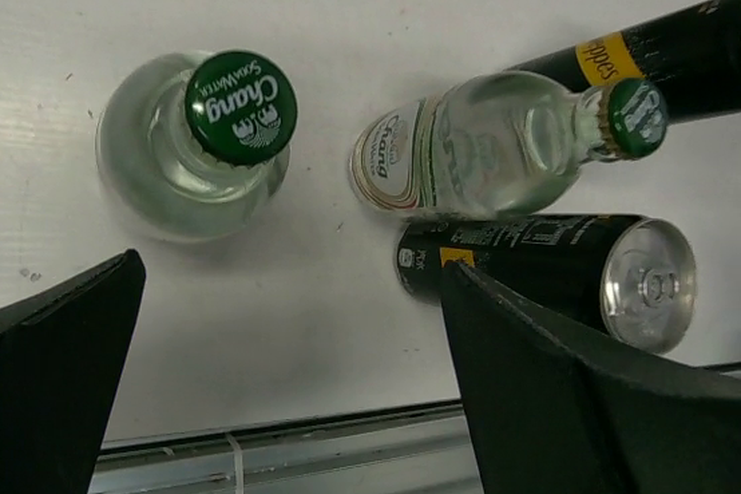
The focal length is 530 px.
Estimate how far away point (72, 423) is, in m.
0.108
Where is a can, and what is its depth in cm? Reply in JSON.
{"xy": [554, 264], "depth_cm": 20.8}
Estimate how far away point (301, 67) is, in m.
0.305
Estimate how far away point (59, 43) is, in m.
0.258
